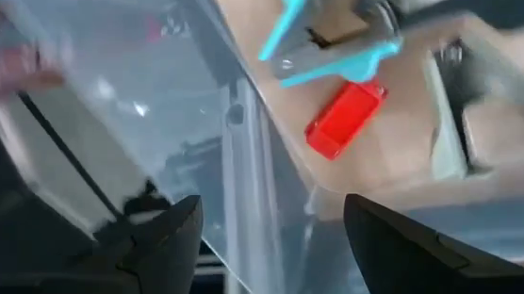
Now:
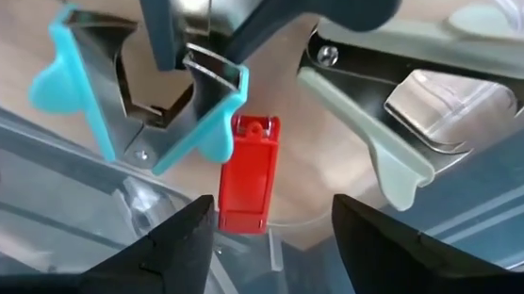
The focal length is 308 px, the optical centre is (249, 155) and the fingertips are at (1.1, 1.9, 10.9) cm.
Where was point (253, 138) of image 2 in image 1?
[370, 89]
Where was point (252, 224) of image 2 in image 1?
[329, 149]
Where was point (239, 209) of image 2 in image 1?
[328, 128]
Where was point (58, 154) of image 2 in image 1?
[215, 38]
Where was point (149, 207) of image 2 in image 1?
[249, 107]
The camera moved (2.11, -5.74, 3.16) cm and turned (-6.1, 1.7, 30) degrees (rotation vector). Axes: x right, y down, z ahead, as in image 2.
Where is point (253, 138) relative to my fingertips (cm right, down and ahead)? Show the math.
Same point in image 1: (370, 89)
Lens distortion: small
With the camera's turn undone = (370, 89) rotated by (6.1, -1.7, -30) degrees = (305, 4)
Parallax in y = 4 - 138 = -134 px
Pixels from centre = 4 - 155 = -151 px
Depth = (focal length · move down - pixels from centre · move ahead) / parallax = (308 · (-5.74) - (-151) · 3.16) / (-134) = (-1767.92 - (-477.16)) / (-134) = -1290.76 / (-134) = 9.6 cm
Right of the camera = (x - centre x) · depth / focal length = (253 - 249) · 9.6 / 308 = 0.1 cm
Down from the camera = (y - centre y) · depth / focal length = (138 - 155) · 9.6 / 308 = -0.5 cm
From the fingertips = (right, down, depth) - fingertips = (0.1, -0.5, 9.6) - (1.1, 1.9, 10.9) = (-1.0, -2.4, -1.3) cm
Is that point where the fingertips would close? no
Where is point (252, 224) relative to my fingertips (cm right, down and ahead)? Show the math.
Same point in image 1: (329, 149)
Lens distortion: small
With the camera's turn undone = (329, 149) rotated by (6.1, -1.7, -30) degrees = (299, 80)
Parallax in y = 80 - 224 = -144 px
Pixels from centre = 80 - 155 = -75 px
Depth = (focal length · move down - pixels from centre · move ahead) / parallax = (308 · (-5.74) - (-75) · 3.16) / (-144) = (-1767.92 - (-237)) / (-144) = -1530.92 / (-144) = 10.6 cm
Right of the camera = (x - centre x) · depth / focal length = (252 - 249) · 10.6 / 308 = 0.1 cm
Down from the camera = (y - centre y) · depth / focal length = (224 - 155) · 10.6 / 308 = 2.4 cm
From the fingertips = (right, down, depth) - fingertips = (0.1, 2.4, 10.6) - (1.1, 1.9, 10.9) = (-1.0, 0.5, -0.3) cm
Is that point where the fingertips would close? yes
